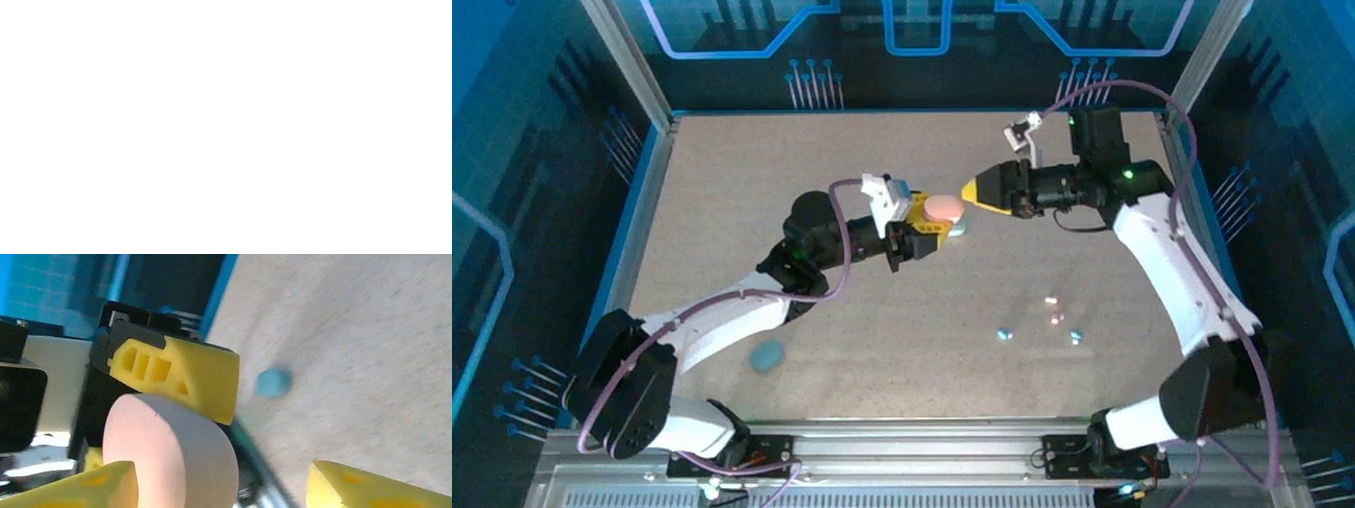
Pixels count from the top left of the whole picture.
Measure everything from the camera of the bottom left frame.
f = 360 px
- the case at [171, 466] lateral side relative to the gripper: left
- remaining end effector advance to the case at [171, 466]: 8 mm
